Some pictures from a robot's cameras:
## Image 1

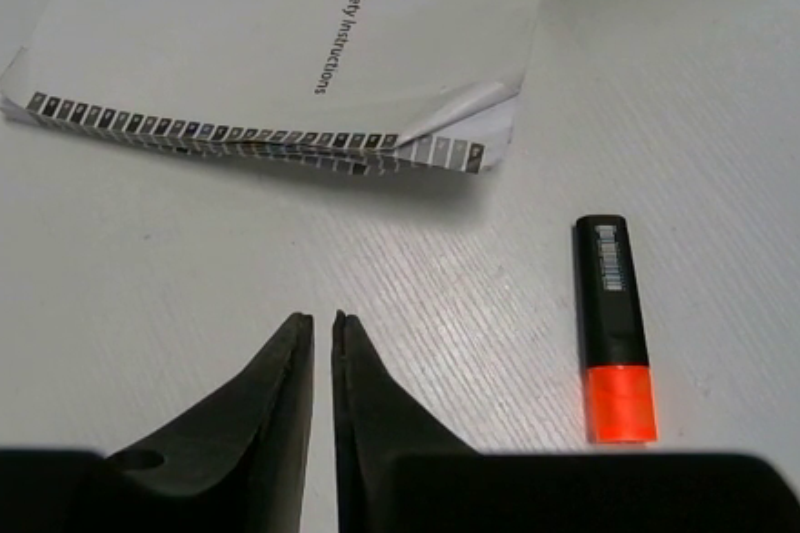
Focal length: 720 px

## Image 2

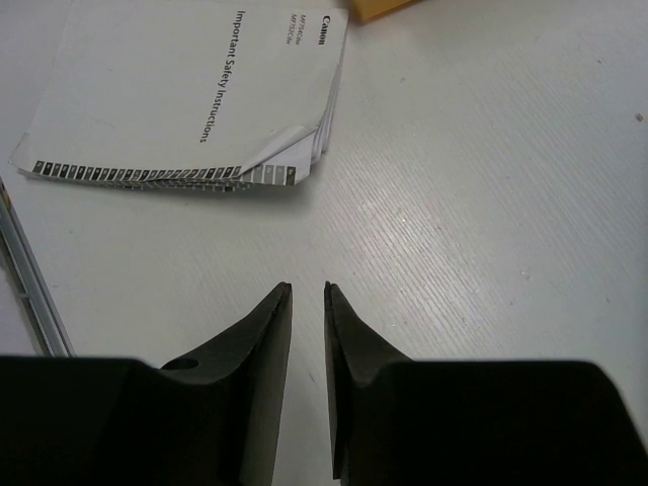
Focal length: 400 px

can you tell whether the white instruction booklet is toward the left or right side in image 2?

left

